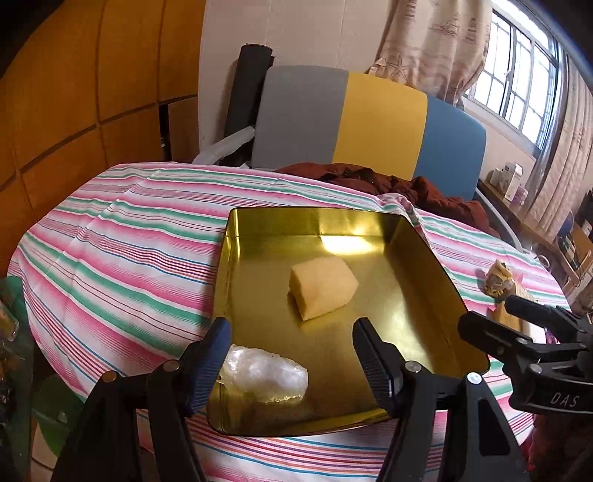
(1) Where in the image can you see the shiny gold tray? Not visible? Then just say 'can't see it'.
Solution: (426, 267)
(2) At which pixel can you see a dark red garment, and how far away, in mm? Not visible? Then just say 'can't see it'.
Solution: (407, 189), 765 mm
(3) Tell me the distance between the camera and the striped tablecloth at (129, 241). I need it in mm. Leave out the unit. Not visible? Then just say 'can't see it'.
Solution: 310
(4) From the camera's viewpoint, is pixel (268, 217) closer in than the cream block? Reply YES or NO. Not visible? Then just say 'can't see it'.
Solution: NO.
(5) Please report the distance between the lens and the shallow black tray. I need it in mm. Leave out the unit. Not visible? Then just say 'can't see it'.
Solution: can't see it
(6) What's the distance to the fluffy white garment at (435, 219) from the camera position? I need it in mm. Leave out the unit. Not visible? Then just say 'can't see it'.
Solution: can't see it
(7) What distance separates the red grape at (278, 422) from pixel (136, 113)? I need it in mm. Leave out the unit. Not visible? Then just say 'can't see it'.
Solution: can't see it
(8) Guess how far pixel (132, 314) is from the lens. I need it in mm. Leave out the unit.
Solution: 218
